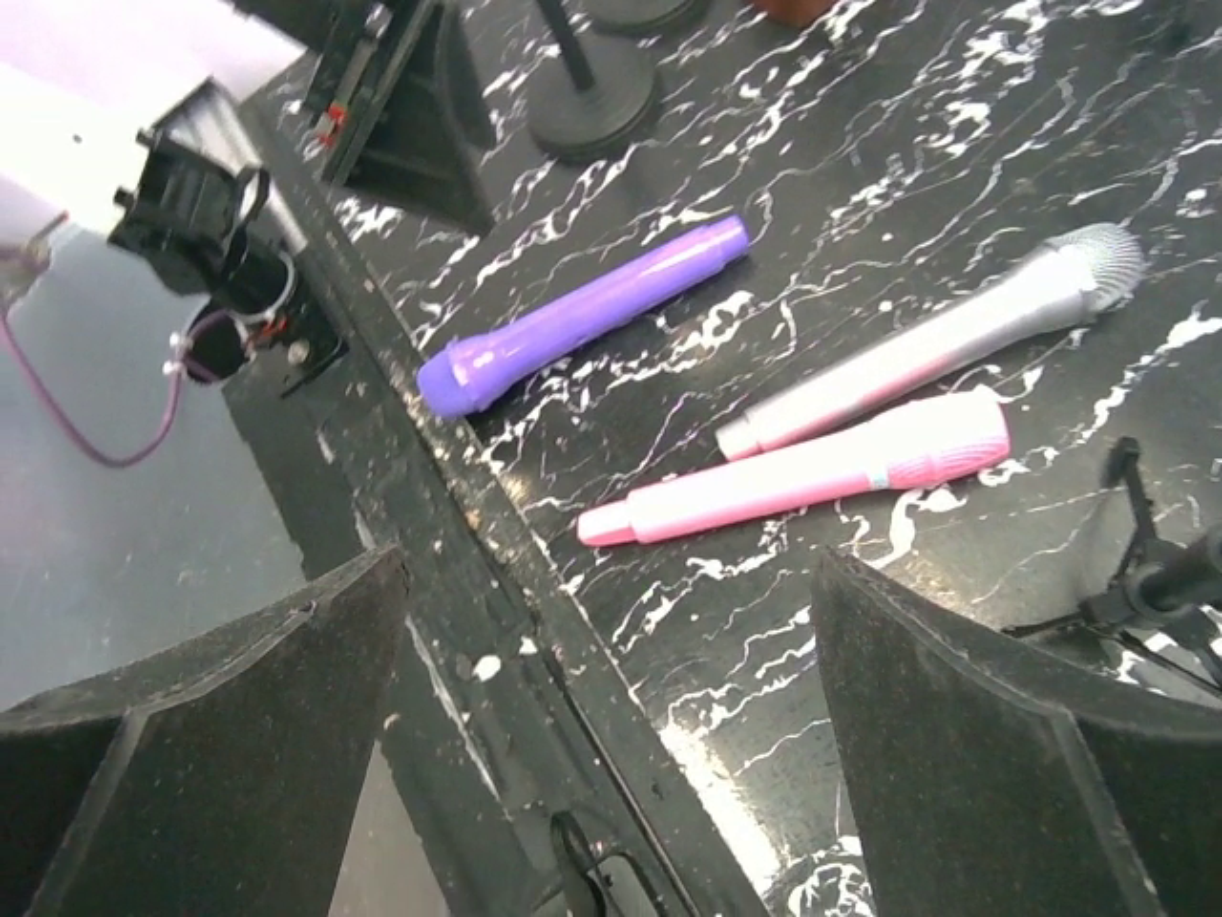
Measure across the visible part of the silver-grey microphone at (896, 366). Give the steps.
True size ≈ 23.4 cm
Endpoints: (723, 453), (1138, 246)
Size in the image = √((1138 - 723)² + (453 - 246)²) = 464 px
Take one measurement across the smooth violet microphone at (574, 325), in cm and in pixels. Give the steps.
True size ≈ 23.1 cm
Endpoints: (423, 396), (748, 244)
Size in the image = √((748 - 423)² + (396 - 244)²) = 359 px
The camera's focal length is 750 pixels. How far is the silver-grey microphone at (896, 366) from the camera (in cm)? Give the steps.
Depth = focal length · true size / size in the image = 750 · 23.4 / 464 = 37.8 cm
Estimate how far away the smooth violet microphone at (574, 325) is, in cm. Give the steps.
Depth = focal length · true size / size in the image = 750 · 23.1 / 359 = 48.3 cm
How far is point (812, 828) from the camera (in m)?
0.372
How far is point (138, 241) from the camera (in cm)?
49.8
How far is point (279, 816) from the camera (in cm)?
9.4
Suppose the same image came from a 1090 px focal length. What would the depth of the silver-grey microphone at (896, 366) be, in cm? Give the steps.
Depth = focal length · true size / size in the image = 1090 · 23.4 / 464 = 55.0 cm
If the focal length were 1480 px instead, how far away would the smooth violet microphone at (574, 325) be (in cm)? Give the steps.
Depth = focal length · true size / size in the image = 1480 · 23.1 / 359 = 95.2 cm
